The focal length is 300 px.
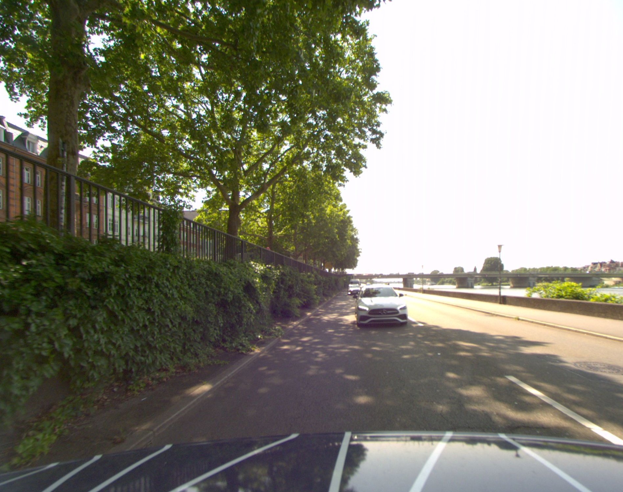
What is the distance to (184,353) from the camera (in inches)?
223

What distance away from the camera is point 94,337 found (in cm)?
392

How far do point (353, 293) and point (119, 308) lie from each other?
1431 inches

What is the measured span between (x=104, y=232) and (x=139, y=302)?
112cm

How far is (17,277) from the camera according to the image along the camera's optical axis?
9.69 ft

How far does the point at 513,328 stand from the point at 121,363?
36.7 ft

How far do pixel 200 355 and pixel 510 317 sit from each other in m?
12.8

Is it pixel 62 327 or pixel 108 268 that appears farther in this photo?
pixel 108 268

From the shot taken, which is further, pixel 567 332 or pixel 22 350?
pixel 567 332

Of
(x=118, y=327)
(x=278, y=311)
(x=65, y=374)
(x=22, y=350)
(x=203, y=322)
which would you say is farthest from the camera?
(x=278, y=311)

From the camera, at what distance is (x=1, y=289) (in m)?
2.75

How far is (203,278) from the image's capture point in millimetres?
6482

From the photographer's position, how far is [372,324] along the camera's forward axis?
11313 millimetres

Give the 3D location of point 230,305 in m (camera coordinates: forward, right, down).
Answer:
(7.12, -1.84, 1.40)

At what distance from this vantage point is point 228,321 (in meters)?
7.04

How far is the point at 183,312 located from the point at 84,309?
78.5 inches

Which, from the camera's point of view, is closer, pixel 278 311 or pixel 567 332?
pixel 567 332

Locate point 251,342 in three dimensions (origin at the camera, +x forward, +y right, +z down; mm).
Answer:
(7752, -1503, 2514)

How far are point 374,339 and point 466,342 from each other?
2.52m

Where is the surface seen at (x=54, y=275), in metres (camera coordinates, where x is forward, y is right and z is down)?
(3.42, -2.59, 0.33)

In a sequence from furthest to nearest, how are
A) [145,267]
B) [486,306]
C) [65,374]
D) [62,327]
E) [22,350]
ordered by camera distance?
1. [486,306]
2. [145,267]
3. [65,374]
4. [62,327]
5. [22,350]

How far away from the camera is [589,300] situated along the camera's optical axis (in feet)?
41.7

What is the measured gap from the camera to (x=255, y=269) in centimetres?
1044
